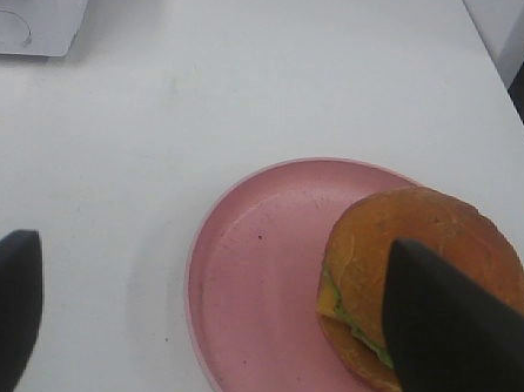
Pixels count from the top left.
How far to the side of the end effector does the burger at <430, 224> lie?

right by 4.3 inches

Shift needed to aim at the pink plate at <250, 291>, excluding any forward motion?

right by 0.9 inches / down by 6.2 inches

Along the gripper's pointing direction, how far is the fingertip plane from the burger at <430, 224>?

about 6.2 inches

